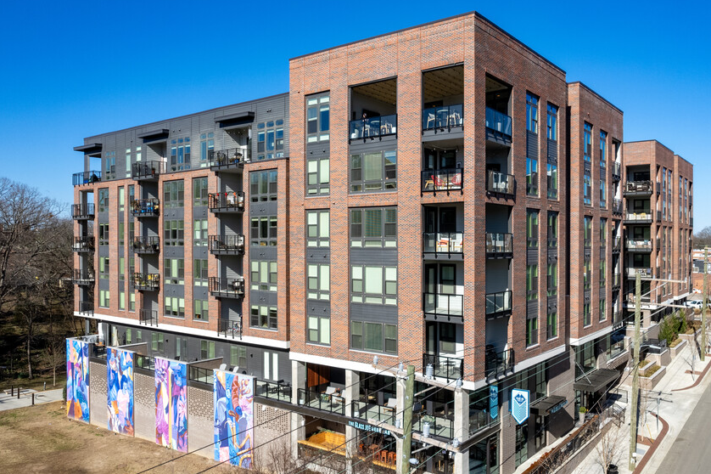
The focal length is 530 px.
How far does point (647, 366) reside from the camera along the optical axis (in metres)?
44.6

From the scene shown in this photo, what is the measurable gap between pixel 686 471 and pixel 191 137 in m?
37.4

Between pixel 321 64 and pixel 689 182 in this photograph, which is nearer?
pixel 321 64

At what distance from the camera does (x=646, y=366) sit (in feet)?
146

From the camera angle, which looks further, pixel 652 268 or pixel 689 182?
pixel 689 182

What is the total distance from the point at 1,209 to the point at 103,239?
24.1 meters

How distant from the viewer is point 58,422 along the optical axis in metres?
41.0

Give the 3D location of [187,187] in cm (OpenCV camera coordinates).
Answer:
(-1175, -349, 3856)

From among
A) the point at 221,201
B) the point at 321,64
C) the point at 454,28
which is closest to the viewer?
the point at 454,28

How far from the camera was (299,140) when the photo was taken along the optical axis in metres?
28.8

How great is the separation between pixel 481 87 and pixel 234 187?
19331mm

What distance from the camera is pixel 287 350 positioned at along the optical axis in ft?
107

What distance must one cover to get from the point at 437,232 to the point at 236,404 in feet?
50.4

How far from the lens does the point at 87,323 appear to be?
169 feet

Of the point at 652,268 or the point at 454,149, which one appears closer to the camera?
the point at 454,149

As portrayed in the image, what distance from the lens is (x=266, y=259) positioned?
111 ft

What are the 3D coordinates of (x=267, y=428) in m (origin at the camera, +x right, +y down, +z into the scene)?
(-4.76, 10.45, 29.44)

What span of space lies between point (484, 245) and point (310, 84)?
12.6 metres

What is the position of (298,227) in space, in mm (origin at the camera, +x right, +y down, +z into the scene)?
(-3019, -526, 28852)

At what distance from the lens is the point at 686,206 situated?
5986 centimetres

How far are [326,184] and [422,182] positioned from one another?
5922 millimetres

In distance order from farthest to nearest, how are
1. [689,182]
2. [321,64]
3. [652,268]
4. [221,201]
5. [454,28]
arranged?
[689,182] → [652,268] → [221,201] → [321,64] → [454,28]

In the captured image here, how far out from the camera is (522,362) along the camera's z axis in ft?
87.2
